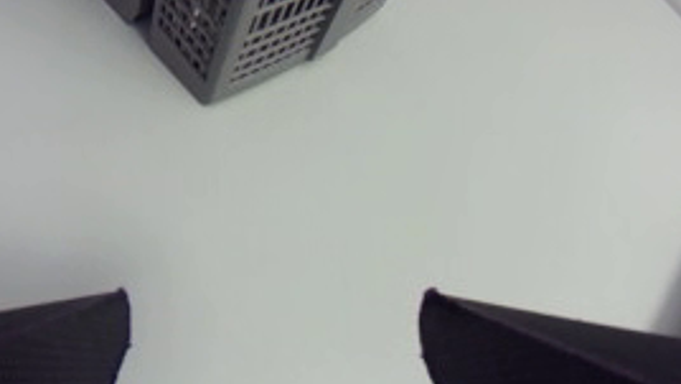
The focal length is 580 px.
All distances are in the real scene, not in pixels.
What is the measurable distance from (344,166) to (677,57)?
1.362 feet

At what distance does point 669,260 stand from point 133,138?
1.101ft

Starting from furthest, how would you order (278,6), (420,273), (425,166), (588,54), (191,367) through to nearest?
(588,54)
(425,166)
(420,273)
(278,6)
(191,367)

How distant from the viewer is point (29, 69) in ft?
0.79

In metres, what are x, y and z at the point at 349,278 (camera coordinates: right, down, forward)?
(0.004, 0.038, 0.252)

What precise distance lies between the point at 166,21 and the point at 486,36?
223 millimetres

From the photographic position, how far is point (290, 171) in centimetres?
26.7

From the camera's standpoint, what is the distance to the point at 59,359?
0.256 feet

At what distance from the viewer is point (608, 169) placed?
36.0 centimetres

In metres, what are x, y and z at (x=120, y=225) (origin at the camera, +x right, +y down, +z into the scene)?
(-0.089, 0.014, 0.224)

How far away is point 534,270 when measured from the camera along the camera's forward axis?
0.961 feet

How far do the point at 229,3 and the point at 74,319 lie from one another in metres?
0.16

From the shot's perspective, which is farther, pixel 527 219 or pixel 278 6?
pixel 527 219

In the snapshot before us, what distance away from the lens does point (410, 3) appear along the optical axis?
1.191 ft

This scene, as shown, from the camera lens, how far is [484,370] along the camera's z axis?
86 mm

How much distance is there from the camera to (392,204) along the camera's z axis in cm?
28.0

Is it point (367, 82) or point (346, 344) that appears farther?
point (367, 82)

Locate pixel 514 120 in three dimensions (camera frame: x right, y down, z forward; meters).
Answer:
(0.108, -0.043, 0.344)

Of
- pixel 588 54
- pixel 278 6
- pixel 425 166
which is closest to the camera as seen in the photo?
pixel 278 6

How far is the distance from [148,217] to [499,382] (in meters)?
0.18

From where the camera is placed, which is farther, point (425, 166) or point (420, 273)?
point (425, 166)

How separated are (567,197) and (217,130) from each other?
0.21 m

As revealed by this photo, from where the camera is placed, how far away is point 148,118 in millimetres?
252
